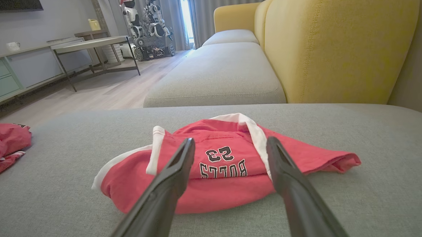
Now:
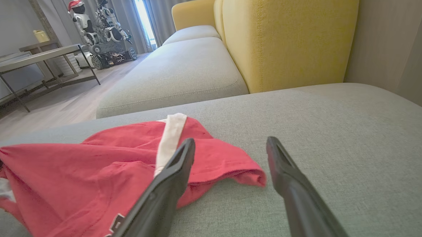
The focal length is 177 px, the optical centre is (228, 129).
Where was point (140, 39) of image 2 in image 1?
[180, 36]
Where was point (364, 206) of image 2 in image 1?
[407, 224]
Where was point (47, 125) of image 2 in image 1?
[91, 106]
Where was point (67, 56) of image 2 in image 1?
[114, 45]
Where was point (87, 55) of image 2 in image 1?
[131, 47]
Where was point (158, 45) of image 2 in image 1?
[195, 44]
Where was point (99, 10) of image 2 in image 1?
[147, 7]
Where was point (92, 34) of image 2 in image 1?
[138, 28]
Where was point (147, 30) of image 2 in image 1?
[188, 29]
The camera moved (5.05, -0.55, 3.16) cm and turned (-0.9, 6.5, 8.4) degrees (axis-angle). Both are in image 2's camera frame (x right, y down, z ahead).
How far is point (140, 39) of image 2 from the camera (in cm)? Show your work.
Match in image 1: (180, 36)
Lens distortion: small
With the camera's turn undone = (180, 36) rotated by (0.9, -6.5, -8.4) degrees = (143, 38)
Parallax in x = 143 - 140 = 3 px, too small to triangulate
Depth by eye ~ 336.3 cm
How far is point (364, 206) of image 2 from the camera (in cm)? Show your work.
Match in image 1: (407, 224)
Lens distortion: too large to triangulate
Depth by eye ~ 17.6 cm
